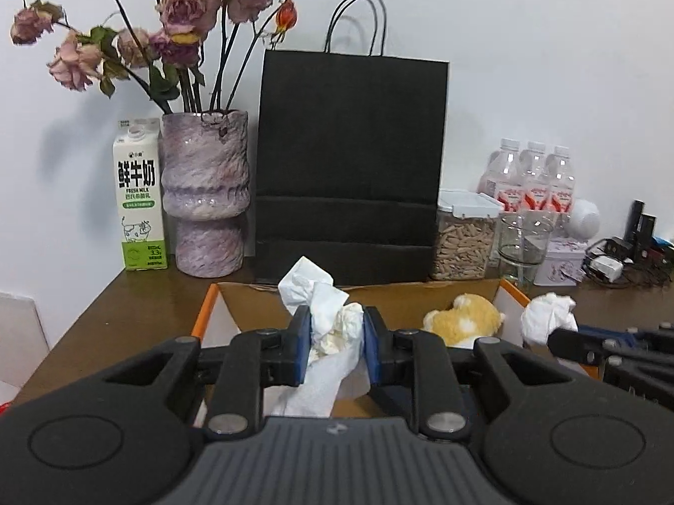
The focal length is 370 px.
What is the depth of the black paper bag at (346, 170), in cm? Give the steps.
True size ≈ 25.2 cm
Endpoints: (257, 164), (440, 178)
Size in the image = √((440 − 257)² + (178 − 164)²) = 184 px
Depth = focal length × true size / size in the image = 370 × 25.2 / 184 = 50.7 cm
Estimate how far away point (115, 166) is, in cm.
47.9
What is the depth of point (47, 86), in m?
0.523
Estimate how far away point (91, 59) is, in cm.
33.9
